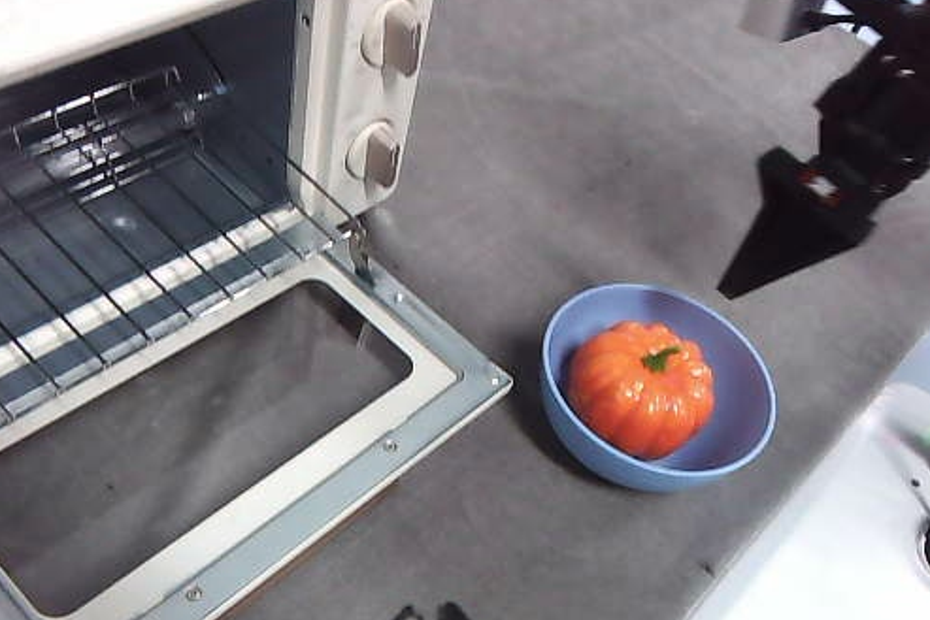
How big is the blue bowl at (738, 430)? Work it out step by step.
Actual span ≈ 13.5 cm
Edges: (542, 388), (772, 388)
Apparent span = 772 - 542 = 230 px
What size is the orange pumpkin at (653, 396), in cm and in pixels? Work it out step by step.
Actual span ≈ 7.9 cm
Edges: (595, 338), (693, 436)
Apparent span = √((693 - 595)² + (436 - 338)²) = 139 px
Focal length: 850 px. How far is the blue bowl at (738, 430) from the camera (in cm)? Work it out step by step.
Depth = focal length · actual span / apparent span = 850 · 13.5 / 230 = 49.9 cm
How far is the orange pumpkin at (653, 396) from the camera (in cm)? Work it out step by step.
Depth = focal length · actual span / apparent span = 850 · 7.9 / 139 = 48.3 cm
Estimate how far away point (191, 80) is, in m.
0.519
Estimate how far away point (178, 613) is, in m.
0.370
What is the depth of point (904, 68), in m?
0.393
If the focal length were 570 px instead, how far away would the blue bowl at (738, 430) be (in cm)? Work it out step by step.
Depth = focal length · actual span / apparent span = 570 · 13.5 / 230 = 33.5 cm
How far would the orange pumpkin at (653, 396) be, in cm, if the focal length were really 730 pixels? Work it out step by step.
Depth = focal length · actual span / apparent span = 730 · 7.9 / 139 = 41.5 cm
